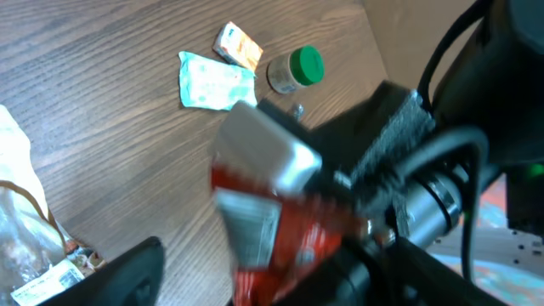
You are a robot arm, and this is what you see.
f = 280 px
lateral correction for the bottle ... right 3.8 cm
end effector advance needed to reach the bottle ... 41.2 cm
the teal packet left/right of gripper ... left
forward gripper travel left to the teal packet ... 34.5 cm
